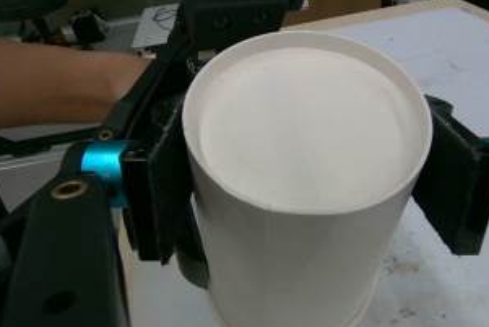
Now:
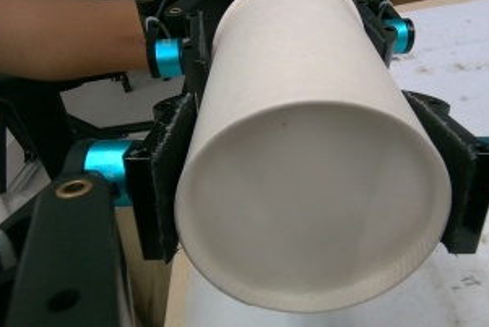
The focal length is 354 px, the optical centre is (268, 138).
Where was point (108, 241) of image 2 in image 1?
on the gripper
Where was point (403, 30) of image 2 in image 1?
hidden
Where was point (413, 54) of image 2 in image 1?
hidden
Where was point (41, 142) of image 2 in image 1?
out of view
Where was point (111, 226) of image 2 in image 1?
on the gripper
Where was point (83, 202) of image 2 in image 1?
on the gripper
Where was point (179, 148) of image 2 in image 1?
on the gripper
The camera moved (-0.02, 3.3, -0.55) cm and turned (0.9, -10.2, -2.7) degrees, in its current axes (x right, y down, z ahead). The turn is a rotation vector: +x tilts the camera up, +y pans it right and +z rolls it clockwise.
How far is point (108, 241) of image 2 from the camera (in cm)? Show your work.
In image 1: it moves with the camera, so can't triangulate
Depth ≈ 5.8 cm
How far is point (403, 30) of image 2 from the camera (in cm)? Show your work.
In image 1: hidden, so can't triangulate
Depth ≈ 15.0 cm
